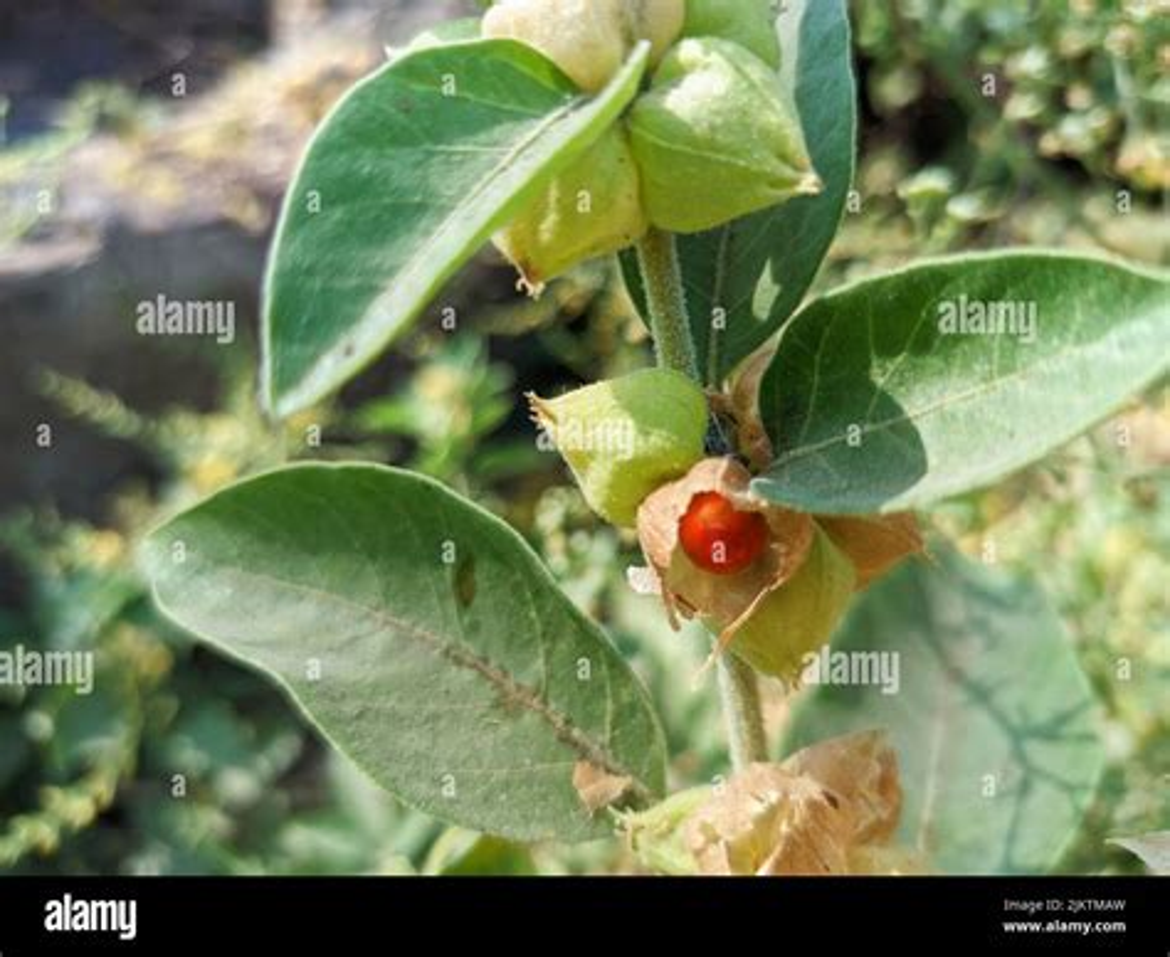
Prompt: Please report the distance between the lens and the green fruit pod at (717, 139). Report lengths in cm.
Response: Roughly 20.2cm from the viewpoint.

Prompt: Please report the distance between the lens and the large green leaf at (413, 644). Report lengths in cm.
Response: Roughly 24.4cm from the viewpoint.

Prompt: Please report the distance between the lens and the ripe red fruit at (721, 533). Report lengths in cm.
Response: Roughly 21.1cm from the viewpoint.

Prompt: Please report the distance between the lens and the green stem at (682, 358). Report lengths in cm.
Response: Roughly 22.4cm from the viewpoint.

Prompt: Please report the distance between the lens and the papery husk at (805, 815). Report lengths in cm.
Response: Roughly 22.3cm from the viewpoint.

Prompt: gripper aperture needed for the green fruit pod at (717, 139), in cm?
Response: Roughly 1.4cm.

